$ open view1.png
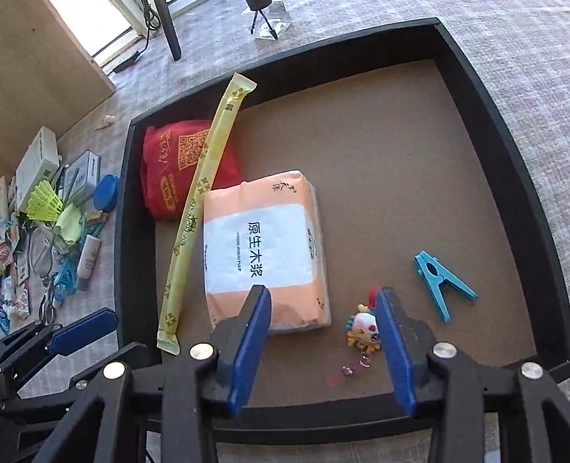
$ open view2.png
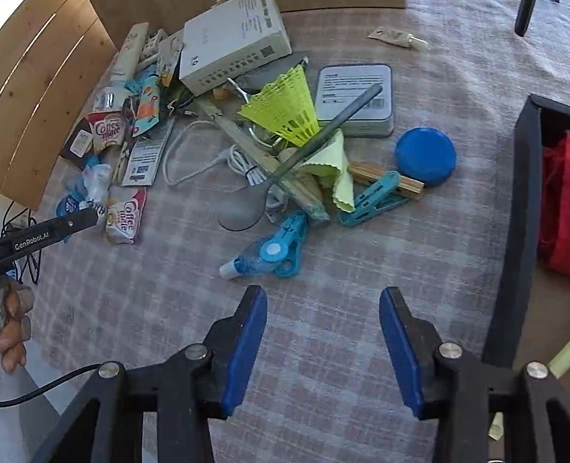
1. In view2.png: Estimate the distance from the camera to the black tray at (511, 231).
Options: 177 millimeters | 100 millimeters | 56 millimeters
177 millimeters
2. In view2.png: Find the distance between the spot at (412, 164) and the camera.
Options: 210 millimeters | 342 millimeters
210 millimeters
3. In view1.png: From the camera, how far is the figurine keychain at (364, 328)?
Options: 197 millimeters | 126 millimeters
197 millimeters
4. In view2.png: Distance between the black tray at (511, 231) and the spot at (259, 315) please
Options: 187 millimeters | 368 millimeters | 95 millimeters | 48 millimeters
187 millimeters
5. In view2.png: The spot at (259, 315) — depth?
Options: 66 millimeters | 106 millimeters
106 millimeters
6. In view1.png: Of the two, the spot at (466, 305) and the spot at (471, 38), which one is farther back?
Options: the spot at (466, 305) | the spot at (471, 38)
the spot at (471, 38)
